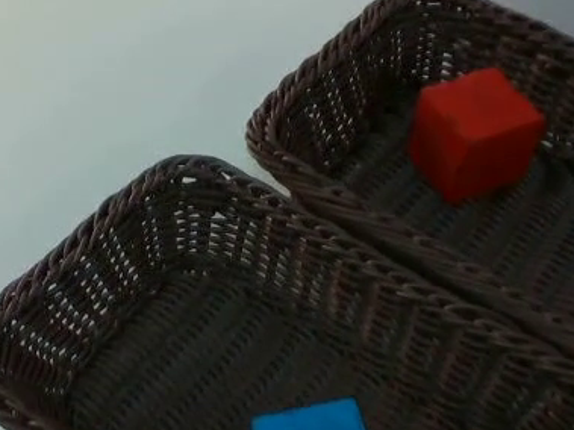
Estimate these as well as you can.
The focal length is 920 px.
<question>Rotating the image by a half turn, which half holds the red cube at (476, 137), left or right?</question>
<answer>left</answer>
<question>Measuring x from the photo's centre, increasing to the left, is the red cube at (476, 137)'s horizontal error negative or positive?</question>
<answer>negative</answer>
